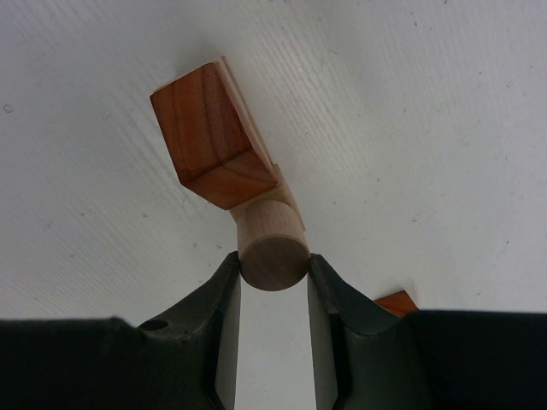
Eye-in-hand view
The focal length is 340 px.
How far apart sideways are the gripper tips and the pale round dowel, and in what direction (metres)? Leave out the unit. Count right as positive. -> -0.002
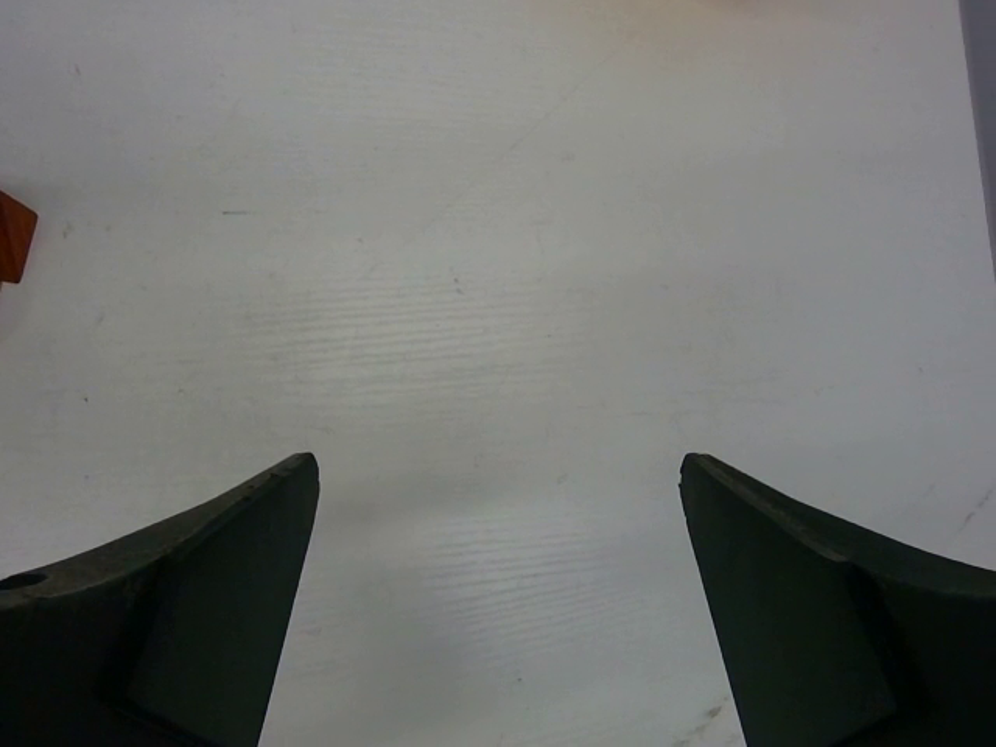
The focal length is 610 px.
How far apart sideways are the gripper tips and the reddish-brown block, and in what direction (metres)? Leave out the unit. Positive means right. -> -0.179
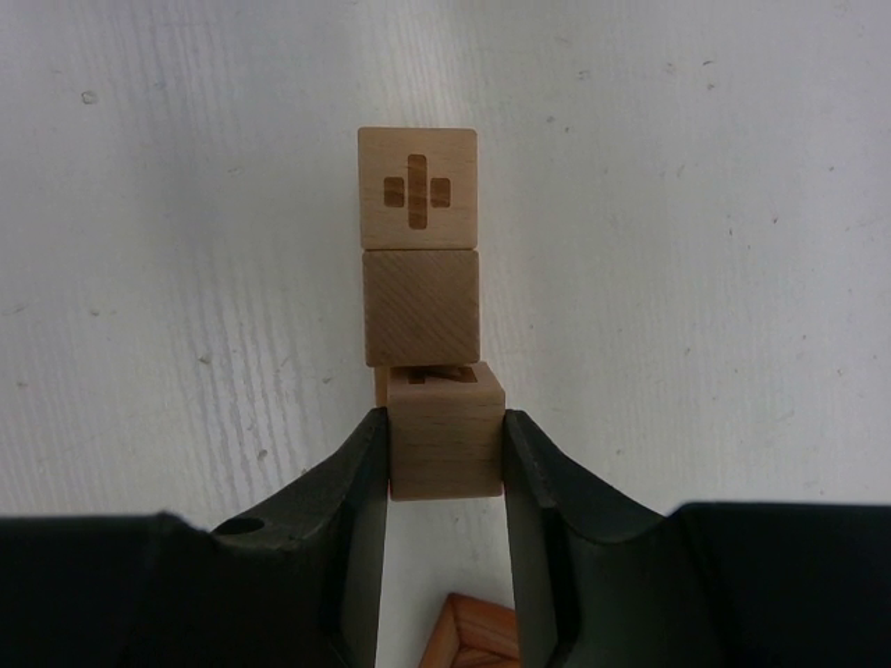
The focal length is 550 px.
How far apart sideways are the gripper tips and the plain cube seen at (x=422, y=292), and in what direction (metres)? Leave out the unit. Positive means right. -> -0.007
